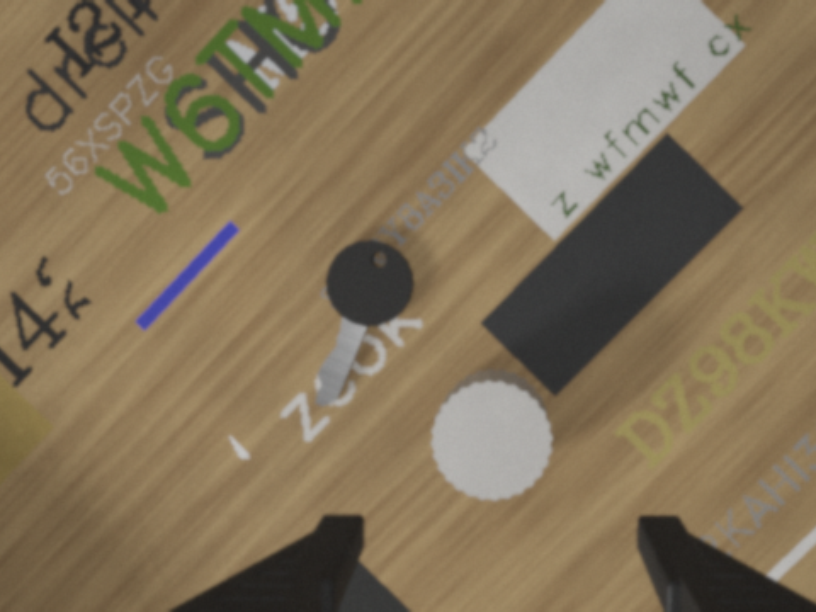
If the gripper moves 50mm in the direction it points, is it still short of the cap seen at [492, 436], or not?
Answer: No
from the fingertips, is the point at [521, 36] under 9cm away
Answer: No
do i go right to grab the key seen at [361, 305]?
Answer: No
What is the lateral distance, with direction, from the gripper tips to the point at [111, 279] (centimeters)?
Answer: 10.6cm left
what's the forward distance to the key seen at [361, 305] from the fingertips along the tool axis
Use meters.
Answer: 0.052m
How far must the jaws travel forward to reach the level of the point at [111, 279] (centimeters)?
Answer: 5.7cm
